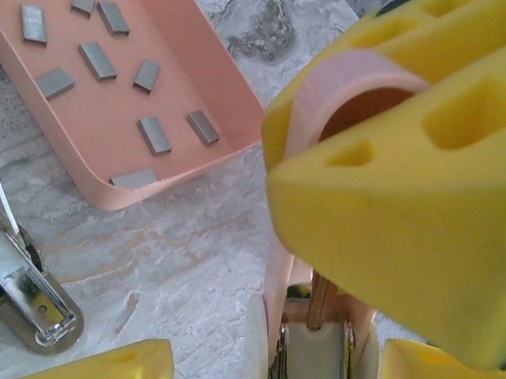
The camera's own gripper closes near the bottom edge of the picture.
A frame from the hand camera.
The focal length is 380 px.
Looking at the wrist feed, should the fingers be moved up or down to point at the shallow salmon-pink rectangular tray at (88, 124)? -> up
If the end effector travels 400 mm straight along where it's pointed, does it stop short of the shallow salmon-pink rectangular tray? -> nope
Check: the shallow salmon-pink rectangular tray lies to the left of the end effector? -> yep
